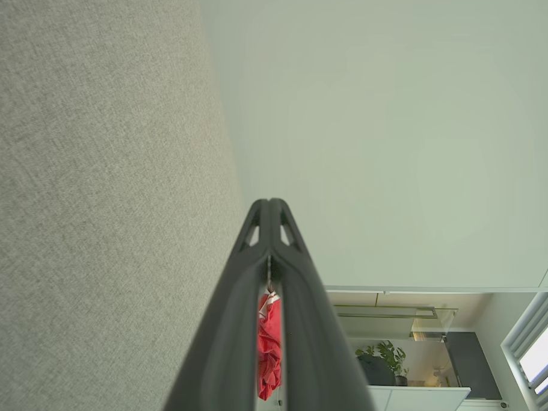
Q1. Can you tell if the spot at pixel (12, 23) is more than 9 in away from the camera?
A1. No

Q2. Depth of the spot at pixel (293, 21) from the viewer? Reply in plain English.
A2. From the viewpoint of this photo, the spot at pixel (293, 21) is 20.7 in away.

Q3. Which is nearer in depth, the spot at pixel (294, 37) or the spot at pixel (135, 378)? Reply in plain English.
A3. Weighing the spot at pixel (294, 37) against the spot at pixel (135, 378) for camera distance, the nearer is the spot at pixel (135, 378).

